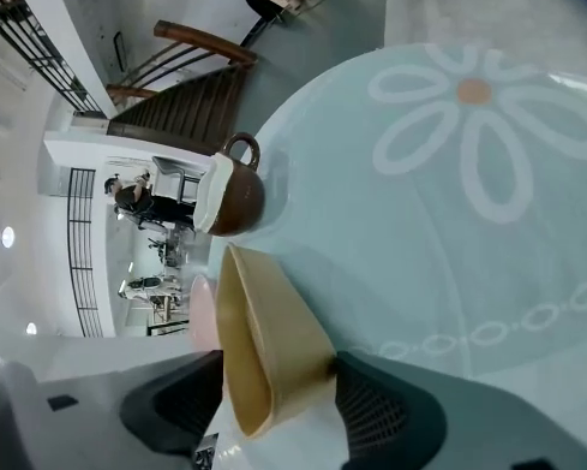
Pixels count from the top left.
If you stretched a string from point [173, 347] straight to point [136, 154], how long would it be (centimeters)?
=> approximately 226.4 centimeters
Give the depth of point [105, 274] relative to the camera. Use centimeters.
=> approximately 338.7 centimeters
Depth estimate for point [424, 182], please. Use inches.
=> approximately 3.9 inches
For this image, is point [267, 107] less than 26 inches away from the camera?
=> no
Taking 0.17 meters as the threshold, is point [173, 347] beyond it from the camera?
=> yes
